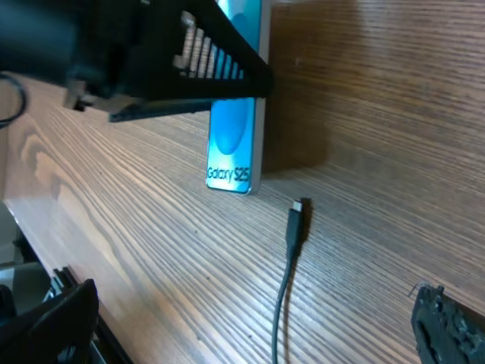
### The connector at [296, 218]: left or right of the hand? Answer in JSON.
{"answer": "right"}

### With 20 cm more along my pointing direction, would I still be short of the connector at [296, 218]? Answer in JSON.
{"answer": false}

